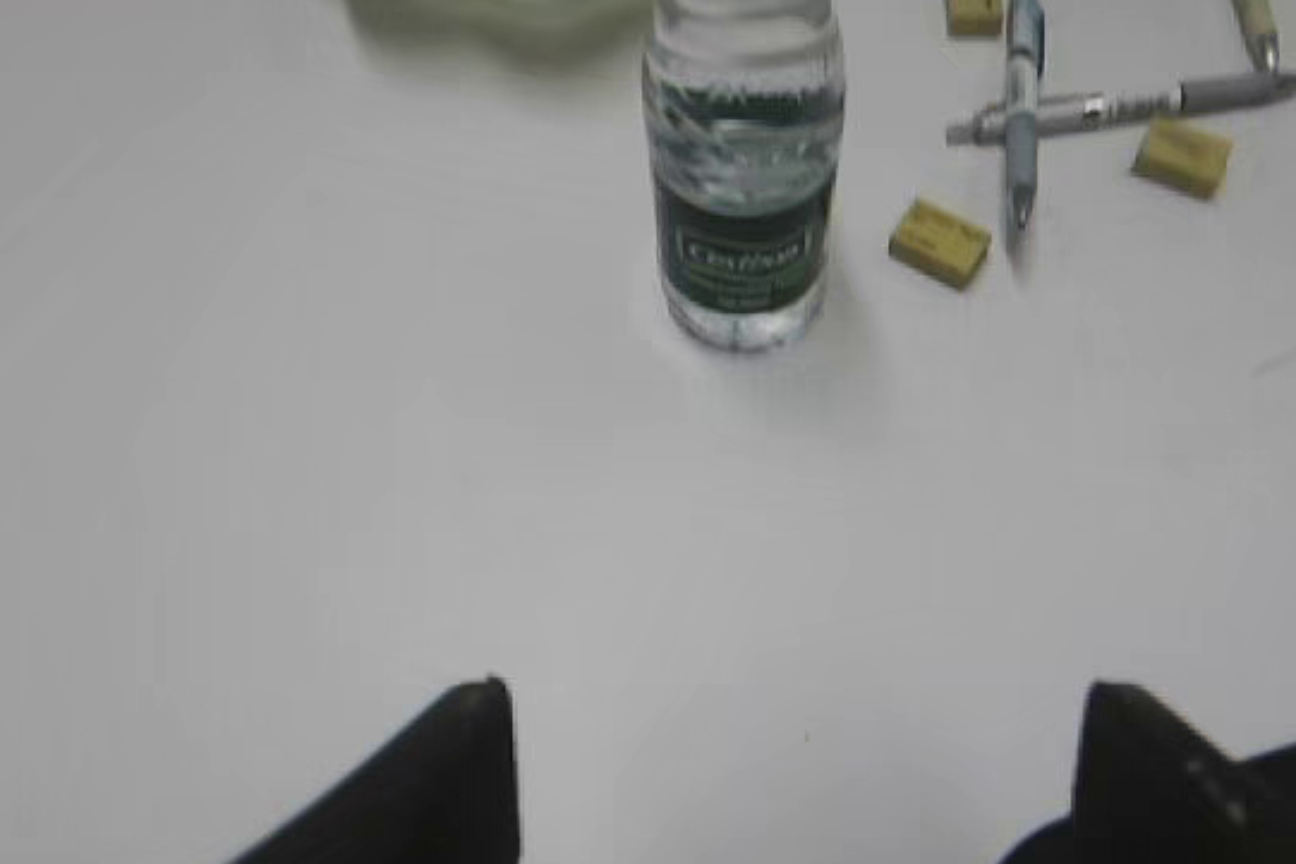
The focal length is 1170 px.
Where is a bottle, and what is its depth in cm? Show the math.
Position in the image: (743, 61)
Edge pixels: (650, 135), (839, 135)
Size in pixels = 839 - 650 = 189 px
Real size ≈ 5.4 cm
Depth = focal length * real size / size in pixels = 1170 * 5.4 / 189 = 33.4 cm
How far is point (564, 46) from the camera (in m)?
0.479
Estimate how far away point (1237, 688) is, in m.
0.365
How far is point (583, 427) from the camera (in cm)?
40.1
